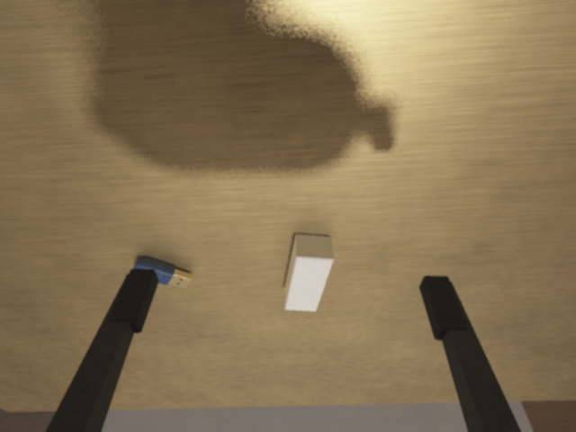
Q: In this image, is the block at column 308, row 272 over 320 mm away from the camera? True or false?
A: false
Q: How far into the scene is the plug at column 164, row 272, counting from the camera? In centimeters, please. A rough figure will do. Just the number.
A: 23
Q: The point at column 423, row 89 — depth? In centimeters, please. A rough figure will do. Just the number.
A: 15
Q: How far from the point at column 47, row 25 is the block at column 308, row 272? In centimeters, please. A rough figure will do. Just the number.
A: 16
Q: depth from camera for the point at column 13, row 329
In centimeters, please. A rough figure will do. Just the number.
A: 30
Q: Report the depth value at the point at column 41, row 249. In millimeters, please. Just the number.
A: 225
